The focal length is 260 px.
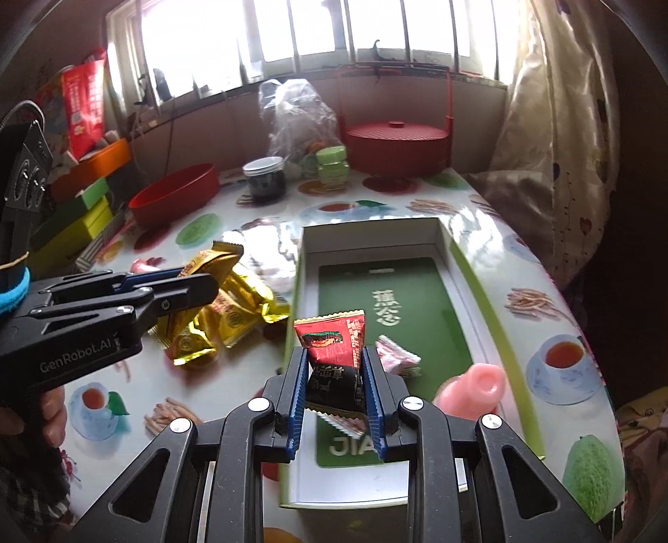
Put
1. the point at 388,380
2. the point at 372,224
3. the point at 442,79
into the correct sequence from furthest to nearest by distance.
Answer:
the point at 442,79 > the point at 372,224 > the point at 388,380

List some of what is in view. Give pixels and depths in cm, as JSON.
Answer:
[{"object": "glossy food-print bench", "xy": [525, 261], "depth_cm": 24.3}, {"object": "green box", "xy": [481, 291], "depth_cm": 18.0}, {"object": "red-and-black packet", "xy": [332, 352], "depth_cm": 11.2}]

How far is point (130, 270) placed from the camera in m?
0.250

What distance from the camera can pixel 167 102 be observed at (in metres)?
0.515

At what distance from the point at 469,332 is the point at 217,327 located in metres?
0.217

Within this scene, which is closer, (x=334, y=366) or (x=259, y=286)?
(x=334, y=366)

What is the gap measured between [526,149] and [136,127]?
1.123 m

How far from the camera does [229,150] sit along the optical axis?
0.615m

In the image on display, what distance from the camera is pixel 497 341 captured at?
15.5cm

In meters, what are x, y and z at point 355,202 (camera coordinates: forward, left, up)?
(0.380, -0.033, 0.103)

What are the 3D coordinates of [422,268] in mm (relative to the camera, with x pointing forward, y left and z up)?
(253, -89, 3)

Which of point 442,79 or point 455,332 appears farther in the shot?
point 442,79

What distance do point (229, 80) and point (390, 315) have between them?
0.701 m

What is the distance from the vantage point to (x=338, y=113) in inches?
18.69

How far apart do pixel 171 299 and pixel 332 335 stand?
0.085 m

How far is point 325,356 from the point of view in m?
0.110

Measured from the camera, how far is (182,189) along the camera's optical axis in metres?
0.413

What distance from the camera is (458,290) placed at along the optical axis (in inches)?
8.82
